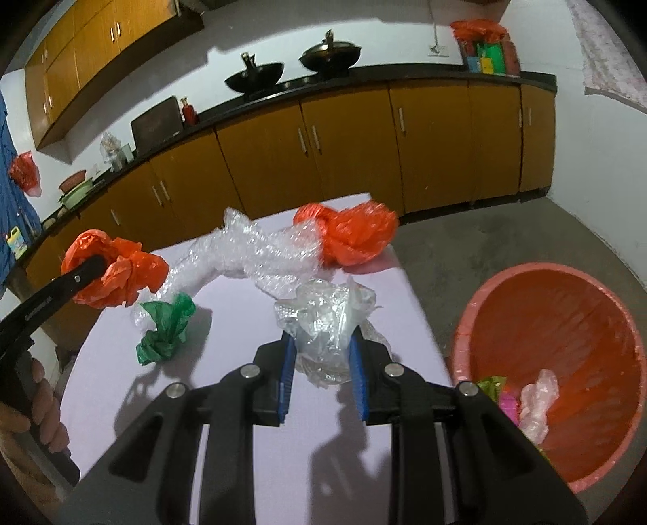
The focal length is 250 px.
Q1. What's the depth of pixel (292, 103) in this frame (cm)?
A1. 84.4 cm.

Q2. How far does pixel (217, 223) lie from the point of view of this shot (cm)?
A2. 114.3 cm.

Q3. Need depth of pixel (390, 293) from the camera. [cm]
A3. 24.4 cm.

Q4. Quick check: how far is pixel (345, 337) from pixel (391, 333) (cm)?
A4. 12.6 cm.

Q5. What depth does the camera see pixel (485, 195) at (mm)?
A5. 1122 mm.

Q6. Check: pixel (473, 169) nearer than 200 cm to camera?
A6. Yes.

